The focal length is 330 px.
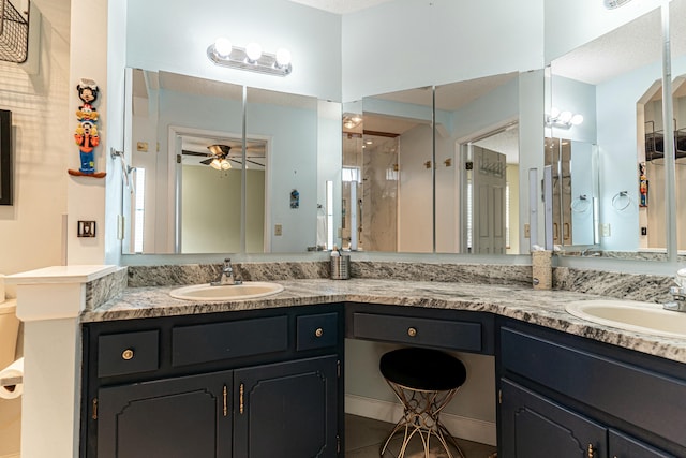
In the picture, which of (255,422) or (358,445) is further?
(358,445)

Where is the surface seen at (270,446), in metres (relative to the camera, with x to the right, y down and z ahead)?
(-0.30, 0.90, 1.39)

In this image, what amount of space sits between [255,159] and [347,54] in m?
0.97

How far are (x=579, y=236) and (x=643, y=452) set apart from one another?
1011 mm

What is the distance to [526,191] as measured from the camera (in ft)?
5.95

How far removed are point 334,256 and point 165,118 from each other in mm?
1219

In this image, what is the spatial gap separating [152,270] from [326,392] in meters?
1.08

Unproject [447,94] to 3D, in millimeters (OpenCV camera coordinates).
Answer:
(623, -799, 1996)

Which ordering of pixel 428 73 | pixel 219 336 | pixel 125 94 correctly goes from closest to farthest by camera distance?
pixel 219 336 → pixel 125 94 → pixel 428 73

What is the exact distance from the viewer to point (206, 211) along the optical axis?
6.20ft

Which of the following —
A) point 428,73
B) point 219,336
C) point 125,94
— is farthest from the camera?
point 428,73

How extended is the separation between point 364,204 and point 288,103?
794 millimetres

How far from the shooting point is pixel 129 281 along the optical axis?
5.57 feet

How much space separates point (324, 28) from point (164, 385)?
2.21m

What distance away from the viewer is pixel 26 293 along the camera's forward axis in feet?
3.49

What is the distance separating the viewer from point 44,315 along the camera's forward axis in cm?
109

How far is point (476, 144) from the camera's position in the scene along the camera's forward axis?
193 cm

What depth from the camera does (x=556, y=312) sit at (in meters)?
1.19

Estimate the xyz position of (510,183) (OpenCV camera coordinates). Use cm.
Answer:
(92, -25, 184)

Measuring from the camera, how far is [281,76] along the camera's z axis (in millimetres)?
2102

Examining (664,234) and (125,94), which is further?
(125,94)

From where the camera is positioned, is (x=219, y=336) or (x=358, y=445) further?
(x=358, y=445)

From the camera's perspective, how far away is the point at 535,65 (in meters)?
1.82
